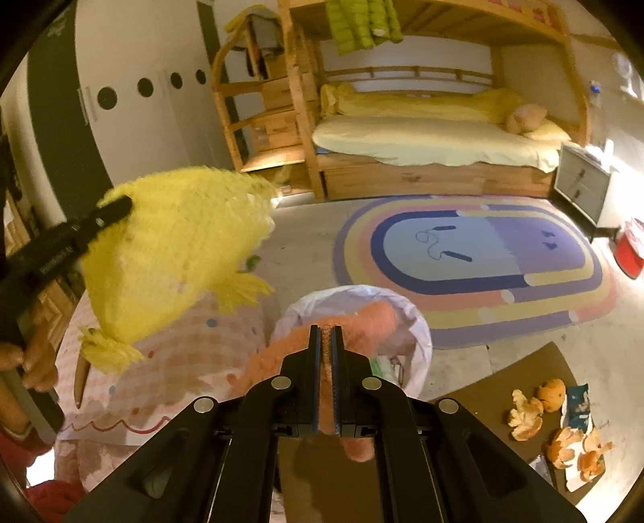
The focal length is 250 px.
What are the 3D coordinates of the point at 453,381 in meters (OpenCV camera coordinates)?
(0.341, 0.285, 0.551)

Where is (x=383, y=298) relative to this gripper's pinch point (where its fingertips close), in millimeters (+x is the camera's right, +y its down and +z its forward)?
(112, 10, 340)

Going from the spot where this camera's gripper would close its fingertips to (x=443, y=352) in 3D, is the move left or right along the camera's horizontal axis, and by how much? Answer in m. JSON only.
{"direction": "right", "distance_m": 0.334}

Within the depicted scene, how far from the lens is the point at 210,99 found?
1.742 meters

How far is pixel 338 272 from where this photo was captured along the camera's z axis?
94.1 centimetres

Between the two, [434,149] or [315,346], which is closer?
[315,346]

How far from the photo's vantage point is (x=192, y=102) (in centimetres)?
151.4

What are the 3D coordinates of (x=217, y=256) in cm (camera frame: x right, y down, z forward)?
(-7.9, -1.3, 17.0)

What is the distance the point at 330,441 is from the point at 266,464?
27.7 cm

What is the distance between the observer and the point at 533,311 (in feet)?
2.035

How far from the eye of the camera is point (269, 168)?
1.408 metres

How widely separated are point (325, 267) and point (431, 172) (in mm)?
789

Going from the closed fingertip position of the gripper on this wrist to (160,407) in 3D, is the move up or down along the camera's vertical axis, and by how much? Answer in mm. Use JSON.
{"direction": "down", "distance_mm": 106}

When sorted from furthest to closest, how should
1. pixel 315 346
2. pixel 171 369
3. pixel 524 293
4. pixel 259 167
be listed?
pixel 259 167 > pixel 524 293 > pixel 171 369 > pixel 315 346

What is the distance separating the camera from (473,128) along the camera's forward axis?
1246 millimetres

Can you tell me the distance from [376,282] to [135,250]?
797 millimetres

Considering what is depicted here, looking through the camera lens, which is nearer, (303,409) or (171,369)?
(303,409)

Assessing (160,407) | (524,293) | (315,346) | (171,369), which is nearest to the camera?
(315,346)

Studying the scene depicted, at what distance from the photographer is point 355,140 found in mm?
1104

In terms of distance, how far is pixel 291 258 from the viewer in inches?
41.67

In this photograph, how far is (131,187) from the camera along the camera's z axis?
0.501ft

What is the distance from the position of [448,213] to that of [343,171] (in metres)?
0.592

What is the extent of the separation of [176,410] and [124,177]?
1.528 meters

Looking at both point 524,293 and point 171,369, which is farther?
point 524,293

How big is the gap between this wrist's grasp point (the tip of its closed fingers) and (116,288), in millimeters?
162

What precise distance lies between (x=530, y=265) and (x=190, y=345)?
1130 mm

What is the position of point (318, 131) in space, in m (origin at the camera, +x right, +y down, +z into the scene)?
(-0.035, -0.763, 1.170)
